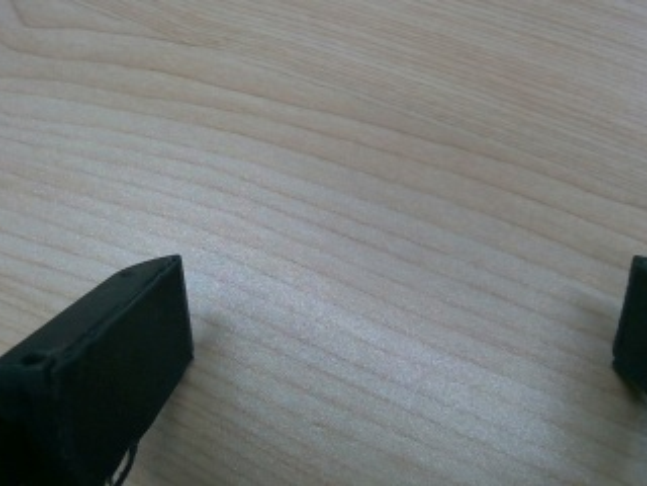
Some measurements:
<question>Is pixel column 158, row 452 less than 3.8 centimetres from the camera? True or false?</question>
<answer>false</answer>
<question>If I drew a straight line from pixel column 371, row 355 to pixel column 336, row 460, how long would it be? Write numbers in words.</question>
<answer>two centimetres</answer>
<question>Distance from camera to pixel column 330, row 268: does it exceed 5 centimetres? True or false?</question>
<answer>true</answer>
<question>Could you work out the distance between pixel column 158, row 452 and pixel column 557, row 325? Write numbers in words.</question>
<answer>nine centimetres</answer>
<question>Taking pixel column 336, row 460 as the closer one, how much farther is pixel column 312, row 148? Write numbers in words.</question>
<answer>three centimetres</answer>
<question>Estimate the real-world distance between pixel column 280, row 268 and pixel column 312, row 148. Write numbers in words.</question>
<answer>four centimetres</answer>
